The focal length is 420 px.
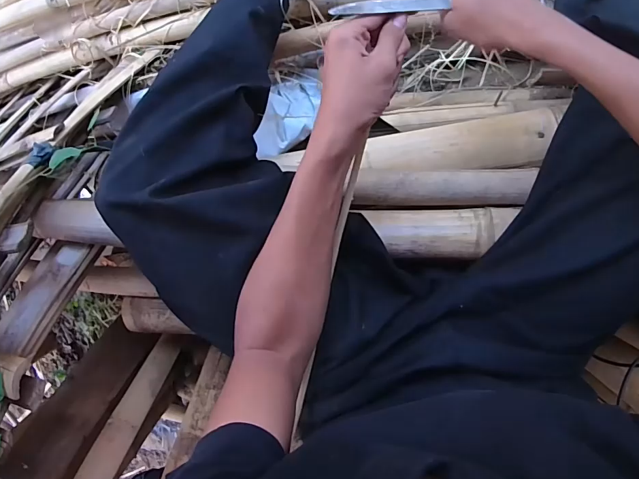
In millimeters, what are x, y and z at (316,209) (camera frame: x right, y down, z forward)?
(-2, -25, 349)

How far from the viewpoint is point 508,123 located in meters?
0.46

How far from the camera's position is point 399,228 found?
44.7 centimetres

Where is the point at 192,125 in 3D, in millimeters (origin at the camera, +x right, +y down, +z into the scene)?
(-129, -108, 391)

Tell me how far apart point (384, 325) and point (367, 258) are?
7.5cm

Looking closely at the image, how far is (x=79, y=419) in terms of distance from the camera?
1.783 ft

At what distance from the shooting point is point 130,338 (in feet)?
2.39

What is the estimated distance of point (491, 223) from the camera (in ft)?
1.44

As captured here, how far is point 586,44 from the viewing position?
0.26 m

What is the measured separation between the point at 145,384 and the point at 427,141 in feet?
1.86

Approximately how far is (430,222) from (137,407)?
503 mm

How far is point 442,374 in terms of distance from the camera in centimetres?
41.6

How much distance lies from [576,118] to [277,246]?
1.112 ft

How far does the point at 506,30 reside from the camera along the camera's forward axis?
29.8 cm

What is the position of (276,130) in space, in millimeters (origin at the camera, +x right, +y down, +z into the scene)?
(-67, -163, 618)

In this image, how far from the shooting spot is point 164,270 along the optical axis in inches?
15.74
